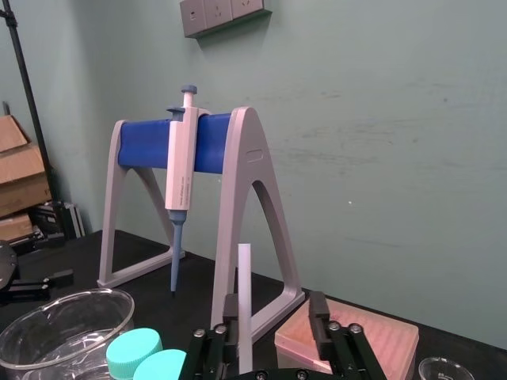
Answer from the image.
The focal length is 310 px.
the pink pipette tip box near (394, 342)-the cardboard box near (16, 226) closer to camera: the pink pipette tip box
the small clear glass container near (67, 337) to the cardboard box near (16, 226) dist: 1.56 metres
